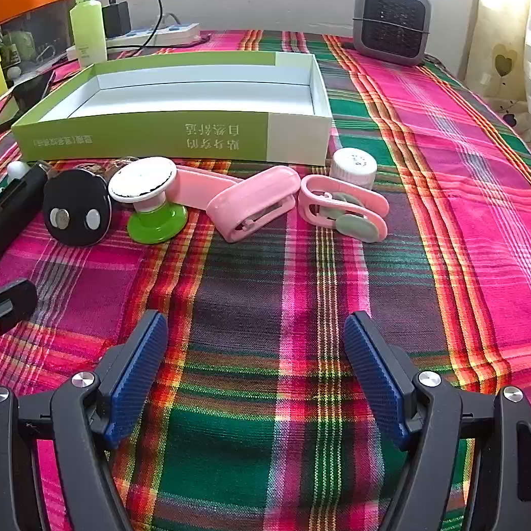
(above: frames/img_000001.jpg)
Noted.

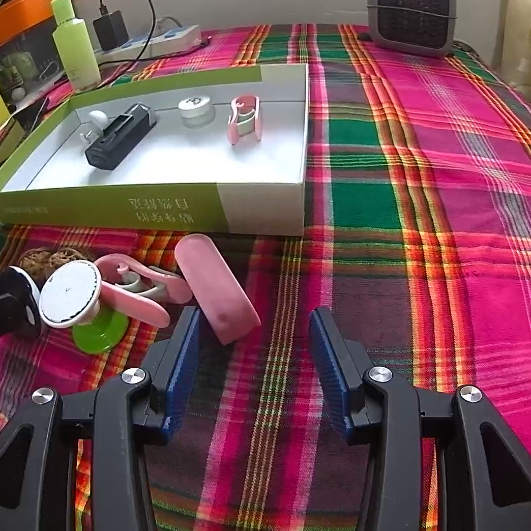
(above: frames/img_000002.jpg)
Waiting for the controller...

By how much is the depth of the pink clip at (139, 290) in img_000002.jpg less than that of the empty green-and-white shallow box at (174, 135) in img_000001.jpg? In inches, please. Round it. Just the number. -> 2
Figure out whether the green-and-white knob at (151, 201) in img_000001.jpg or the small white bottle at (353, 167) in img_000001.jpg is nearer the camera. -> green-and-white knob
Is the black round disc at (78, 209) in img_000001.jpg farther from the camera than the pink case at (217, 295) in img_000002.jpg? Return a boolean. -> true
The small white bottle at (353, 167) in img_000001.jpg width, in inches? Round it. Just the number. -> 1
